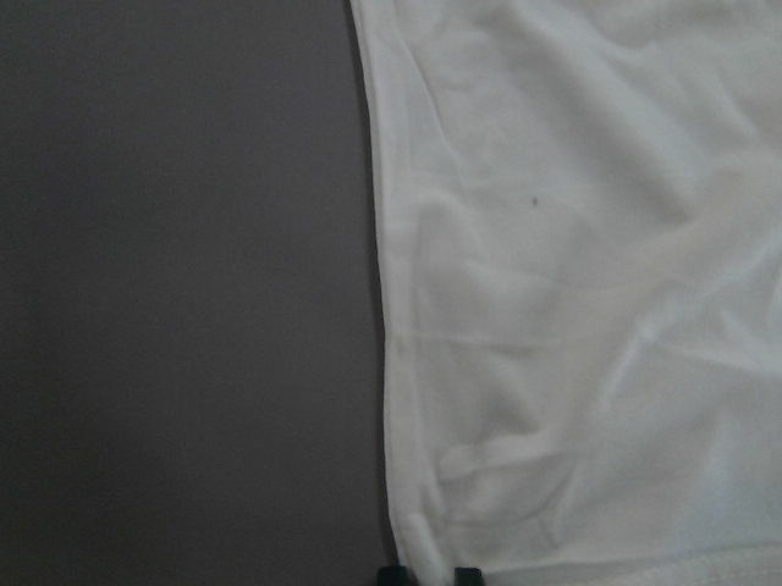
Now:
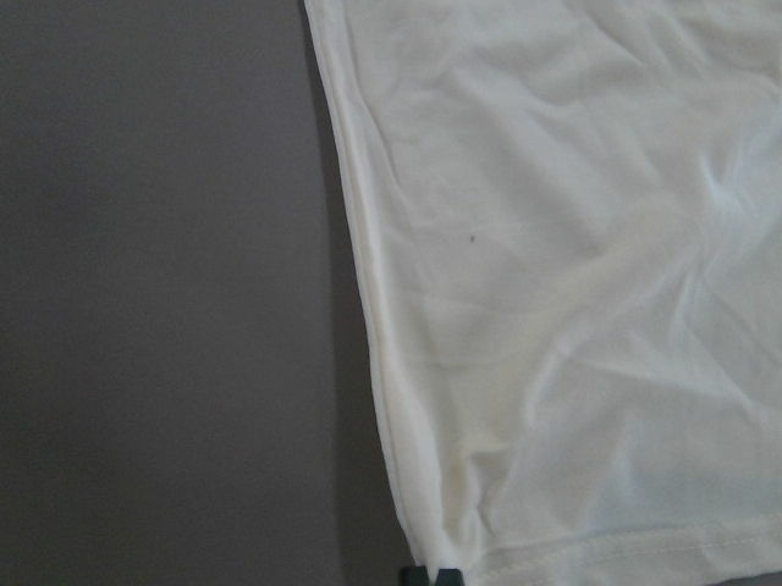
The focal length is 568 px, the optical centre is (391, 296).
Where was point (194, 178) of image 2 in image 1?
[209, 130]
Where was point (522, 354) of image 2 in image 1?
[597, 338]
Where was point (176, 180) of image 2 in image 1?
[188, 131]
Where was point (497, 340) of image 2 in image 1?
[567, 321]
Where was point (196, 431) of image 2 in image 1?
[209, 427]
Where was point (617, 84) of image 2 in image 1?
[702, 24]
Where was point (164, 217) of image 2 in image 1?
[173, 175]
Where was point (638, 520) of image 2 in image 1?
[739, 539]
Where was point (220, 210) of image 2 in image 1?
[239, 167]
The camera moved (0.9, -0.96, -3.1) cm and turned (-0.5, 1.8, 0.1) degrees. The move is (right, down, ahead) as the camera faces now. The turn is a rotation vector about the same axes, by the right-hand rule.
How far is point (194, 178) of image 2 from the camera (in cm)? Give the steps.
Same point in image 1: (209, 130)
Lens distortion: small
Corrected for the turn = (209, 130) rotated by (0.5, -1.8, -0.1) degrees = (188, 123)
Disparity in y = 123 - 178 = -55 px
Pixels from centre = 123 - 296 = -173 px
Depth = (focal length * move down - pixels from centre * move ahead) / disparity = (568 * (-0.96) - (-173) * (-3.1)) / (-55) = (-545.28 - 536.3) / (-55) = -1081.58 / (-55) = 19.7 cm
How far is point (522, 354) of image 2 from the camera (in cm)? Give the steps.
Same point in image 1: (597, 338)
Lens distortion: small
Corrected for the turn = (597, 338) rotated by (0.5, -1.8, -0.1) degrees = (577, 332)
Disparity in x = 577 - 522 = 55 px
Pixels from centre = 577 - 391 = 186 px
Depth = (focal length * move right - pixels from centre * move ahead) / disparity = (568 * 0.9 - 186 * (-3.1)) / 55 = (511.2 - (-576.6)) / 55 = 1087.8 / 55 = 19.8 cm
